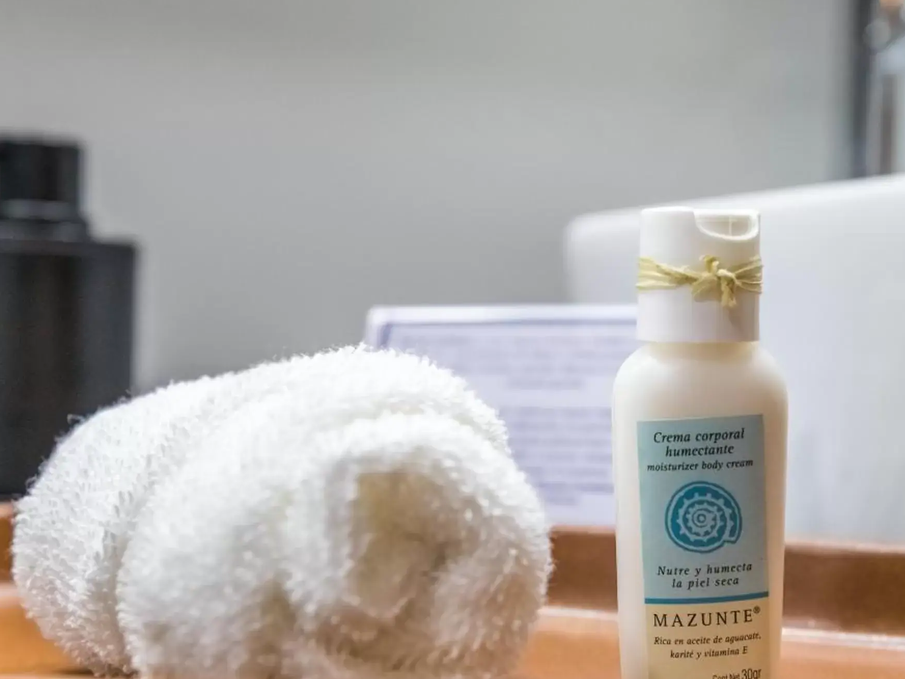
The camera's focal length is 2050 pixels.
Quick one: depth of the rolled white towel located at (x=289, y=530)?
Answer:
Approx. 14.3 in
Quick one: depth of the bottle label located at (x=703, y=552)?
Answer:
Approx. 15.5 in
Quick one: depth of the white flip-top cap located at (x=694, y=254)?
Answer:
Approx. 15.5 in
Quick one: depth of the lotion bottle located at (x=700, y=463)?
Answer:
Approx. 15.5 in
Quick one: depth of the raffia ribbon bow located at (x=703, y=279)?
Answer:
Approx. 15.5 in
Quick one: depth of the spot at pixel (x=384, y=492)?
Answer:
Approx. 14.4 in
